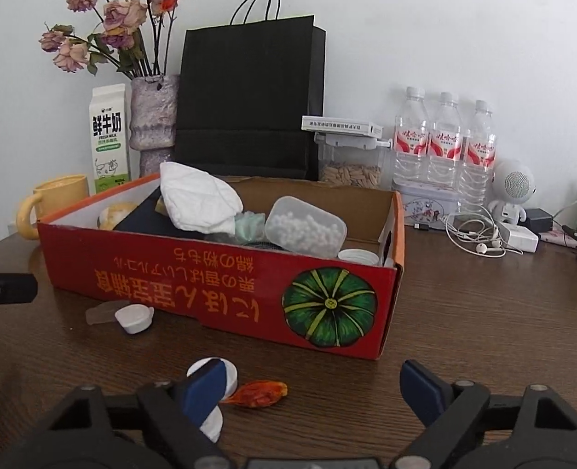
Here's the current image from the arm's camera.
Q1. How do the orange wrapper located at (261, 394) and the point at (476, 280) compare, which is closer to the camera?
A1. the orange wrapper located at (261, 394)

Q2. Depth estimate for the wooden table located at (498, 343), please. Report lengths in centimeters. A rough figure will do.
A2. 23 centimeters

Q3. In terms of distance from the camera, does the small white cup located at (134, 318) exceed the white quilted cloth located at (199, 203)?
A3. no

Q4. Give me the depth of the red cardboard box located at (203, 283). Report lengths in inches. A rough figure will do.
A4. 9 inches

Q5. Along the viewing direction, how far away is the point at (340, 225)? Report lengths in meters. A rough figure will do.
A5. 0.28 meters

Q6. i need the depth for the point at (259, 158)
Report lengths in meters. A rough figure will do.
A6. 0.57 meters

